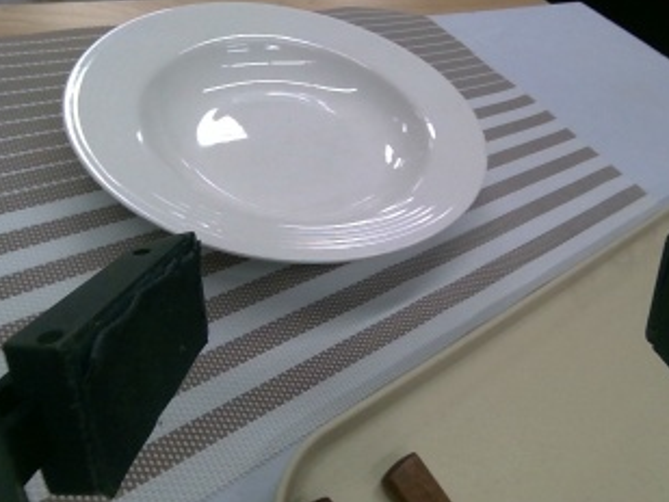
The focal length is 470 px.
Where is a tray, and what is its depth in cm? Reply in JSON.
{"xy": [546, 414], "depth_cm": 20.3}
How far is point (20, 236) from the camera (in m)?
0.199
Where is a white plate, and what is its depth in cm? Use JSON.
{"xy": [263, 126], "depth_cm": 27.4}
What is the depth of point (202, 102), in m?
0.268
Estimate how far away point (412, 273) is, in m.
0.239
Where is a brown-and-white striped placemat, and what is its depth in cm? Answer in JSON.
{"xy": [323, 329], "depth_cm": 20.6}
